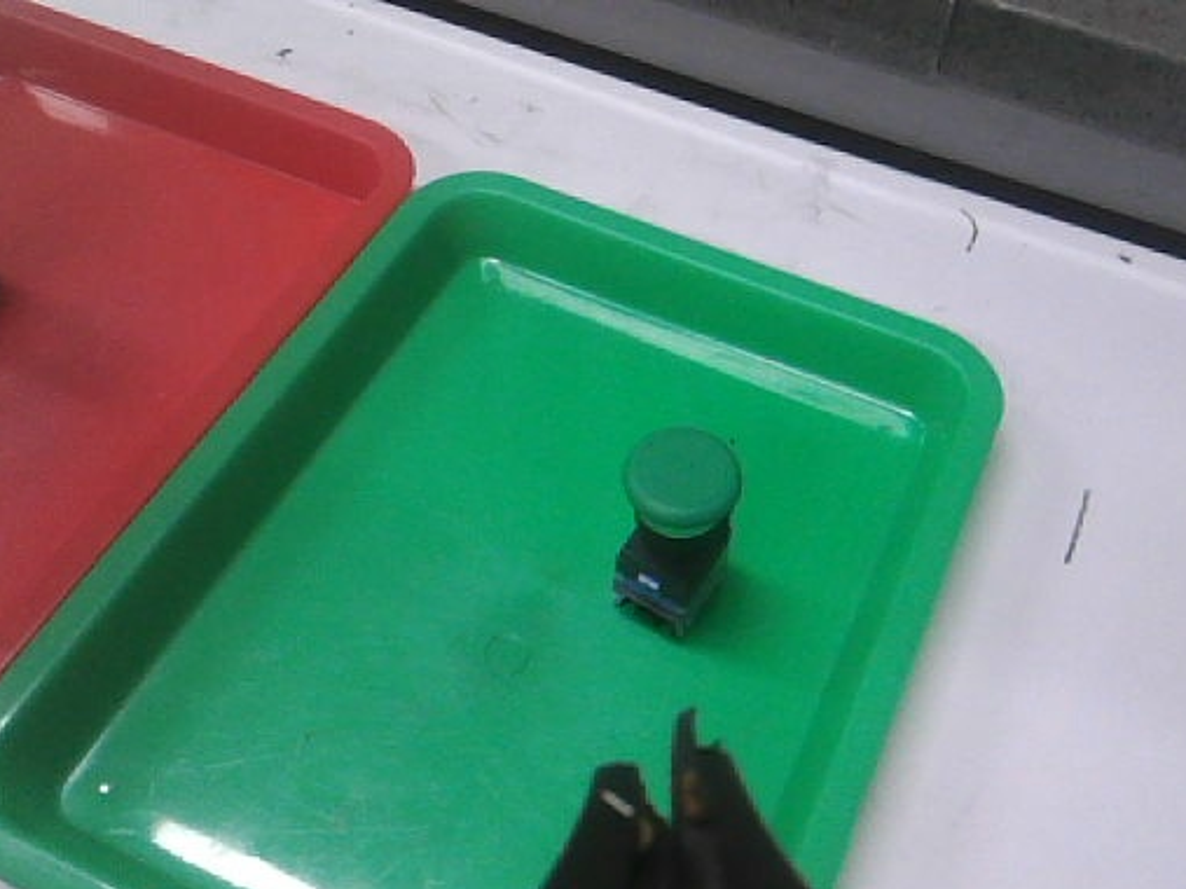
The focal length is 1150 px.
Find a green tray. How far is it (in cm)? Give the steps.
Pixel: (373, 679)
Edge pixels: (185, 461), (859, 812)
Size in pixels = √((859 - 185)² + (812 - 461)²) = 760 px
True size ≈ 25.7 cm
Distance from the camera = focal length × true size / size in pixels = 1150 × 25.7 / 760 = 38.9 cm
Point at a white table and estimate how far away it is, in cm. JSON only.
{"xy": [1168, 703], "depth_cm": 40.8}
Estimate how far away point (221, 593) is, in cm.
40.9
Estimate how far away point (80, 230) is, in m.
0.50
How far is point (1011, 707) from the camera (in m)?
0.40
